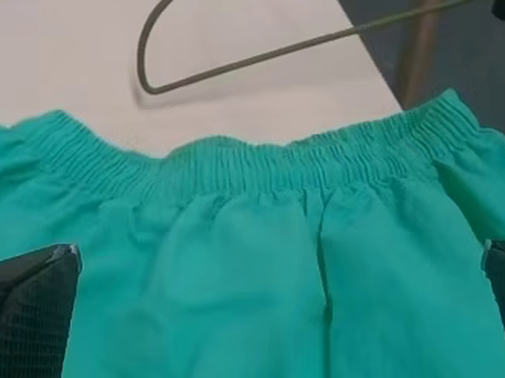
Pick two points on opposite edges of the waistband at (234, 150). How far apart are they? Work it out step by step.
True size ≈ 19.3 cm
Edges: (41, 160), (468, 139)
Apparent size = sqrt((468 - 41)^2 + (160 - 139)^2) = 428 px
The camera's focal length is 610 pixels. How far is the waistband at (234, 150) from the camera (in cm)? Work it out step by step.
Depth = focal length * true size / apparent size = 610 * 19.3 / 428 = 27.5 cm
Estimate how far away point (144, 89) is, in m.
0.355
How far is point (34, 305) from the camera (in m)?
0.084
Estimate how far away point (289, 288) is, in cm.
22.1
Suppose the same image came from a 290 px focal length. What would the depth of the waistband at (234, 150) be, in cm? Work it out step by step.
Depth = focal length * true size / apparent size = 290 * 19.3 / 428 = 13.1 cm
